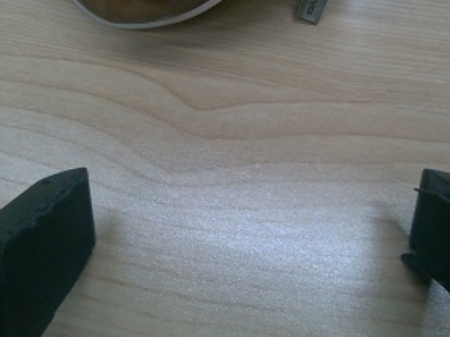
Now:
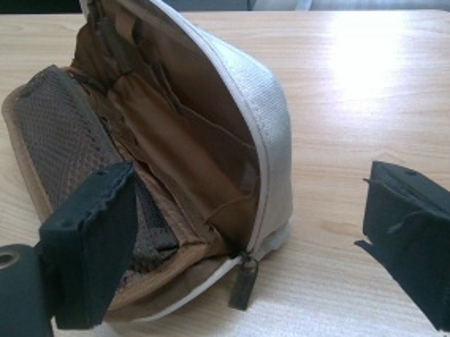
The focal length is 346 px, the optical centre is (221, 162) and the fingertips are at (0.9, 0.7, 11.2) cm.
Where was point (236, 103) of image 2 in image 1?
out of view
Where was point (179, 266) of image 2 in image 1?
out of view
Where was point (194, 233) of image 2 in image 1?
out of view
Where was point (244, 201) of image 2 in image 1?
out of view
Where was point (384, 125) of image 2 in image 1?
out of view
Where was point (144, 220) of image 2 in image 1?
out of view
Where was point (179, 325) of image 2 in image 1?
[230, 38]
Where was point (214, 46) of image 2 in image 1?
out of view
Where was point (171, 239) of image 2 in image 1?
out of view
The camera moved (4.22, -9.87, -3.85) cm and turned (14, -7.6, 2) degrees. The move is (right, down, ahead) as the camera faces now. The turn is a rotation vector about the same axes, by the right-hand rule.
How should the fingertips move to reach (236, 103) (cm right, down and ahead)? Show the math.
In image 1: out of view, so can't triangulate
Depth by eye ~ 12.7 cm
Right of the camera = (x - centre x) * depth / focal length = (236 - 221) * 12.7 / 346 = 0.6 cm
Down from the camera = (y - centre y) * depth / focal length = (103 - 162) * 12.7 / 346 = -2.2 cm
Offset = (right, down, depth) - fingertips = (0.6, -2.2, 12.7) - (0.9, 0.7, 11.2) = (-0.3, -2.9, 1.5) cm
Between the fingers? no
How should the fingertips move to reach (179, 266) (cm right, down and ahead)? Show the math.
In image 1: out of view, so can't triangulate
Depth by eye ~ 15.2 cm
Right of the camera = (x - centre x) * depth / focal length = (179 - 221) * 15.2 / 346 = -1.8 cm
Down from the camera = (y - centre y) * depth / focal length = (266 - 162) * 15.2 / 346 = 4.6 cm
Offset = (right, down, depth) - fingertips = (-1.8, 4.6, 15.2) - (0.9, 0.7, 11.2) = (-2.7, 3.9, 4.0) cm
Between the fingers? no
